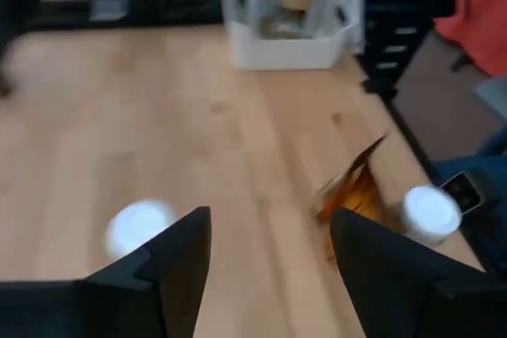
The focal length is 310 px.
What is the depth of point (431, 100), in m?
1.646
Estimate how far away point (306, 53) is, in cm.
47.5
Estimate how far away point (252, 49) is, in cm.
45.5
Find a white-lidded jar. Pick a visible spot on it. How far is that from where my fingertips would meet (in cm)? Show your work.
Where the fingertips would meet: pixel (270, 225), depth ≈ 11.0 cm
White-lidded jar: pixel (432, 215), depth ≈ 24.2 cm
Ahead = object depth − fingertip depth = 24.2 − 11.0 = 13.2 cm
Right of the fingertips ≈ 14.2 cm
Down from the fingertips ≈ 1.5 cm
Straight-line distance = √(ahead² + right² + down²) = √(13.2² + 14.2² + 1.5²) = 19.4 cm
